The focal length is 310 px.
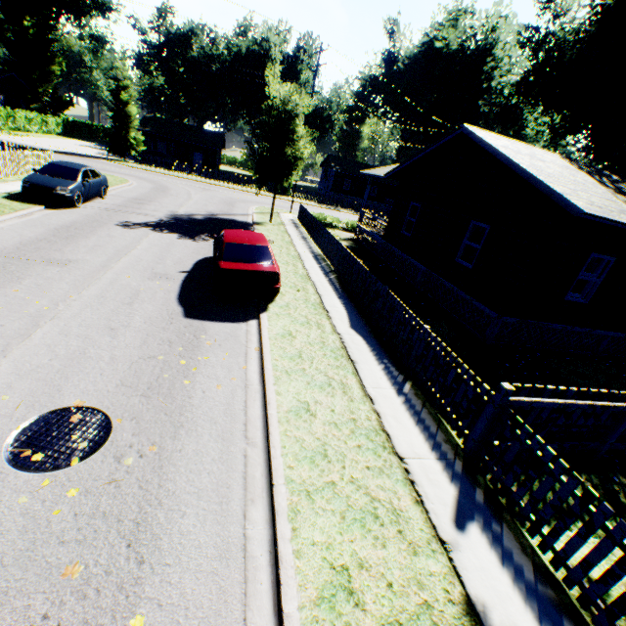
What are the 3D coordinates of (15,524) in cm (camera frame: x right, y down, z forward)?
(-312, 222, 328)

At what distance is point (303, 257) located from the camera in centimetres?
1495

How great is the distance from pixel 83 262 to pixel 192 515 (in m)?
8.72

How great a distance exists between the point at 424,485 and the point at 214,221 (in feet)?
56.6

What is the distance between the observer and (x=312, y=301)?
10.3 m

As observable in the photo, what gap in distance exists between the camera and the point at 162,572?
3.21 m

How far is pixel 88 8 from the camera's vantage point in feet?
161

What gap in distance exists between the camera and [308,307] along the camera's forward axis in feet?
32.0

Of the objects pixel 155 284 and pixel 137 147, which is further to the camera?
pixel 137 147

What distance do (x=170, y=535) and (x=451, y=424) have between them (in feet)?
16.5

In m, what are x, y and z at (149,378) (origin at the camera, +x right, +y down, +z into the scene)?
(-2.95, 1.17, 5.64)

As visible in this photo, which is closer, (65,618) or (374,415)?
(65,618)

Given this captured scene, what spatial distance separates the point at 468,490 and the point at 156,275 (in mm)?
9533

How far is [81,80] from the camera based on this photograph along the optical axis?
7369 cm

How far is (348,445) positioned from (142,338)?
475cm

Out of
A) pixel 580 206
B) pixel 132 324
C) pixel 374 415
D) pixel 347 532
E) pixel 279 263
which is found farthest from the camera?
pixel 279 263

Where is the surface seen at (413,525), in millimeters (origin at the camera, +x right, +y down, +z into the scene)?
(1323, 2806, 4129)

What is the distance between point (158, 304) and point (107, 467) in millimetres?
4794

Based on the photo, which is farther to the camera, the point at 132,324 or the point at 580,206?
the point at 580,206

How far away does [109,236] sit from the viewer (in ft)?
39.1

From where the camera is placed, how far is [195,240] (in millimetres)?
13945

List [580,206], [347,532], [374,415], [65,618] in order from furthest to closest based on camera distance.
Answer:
[580,206]
[374,415]
[347,532]
[65,618]

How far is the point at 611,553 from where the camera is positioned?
178 inches
